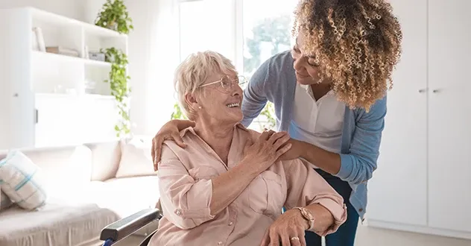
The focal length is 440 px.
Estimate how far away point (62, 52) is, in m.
4.31
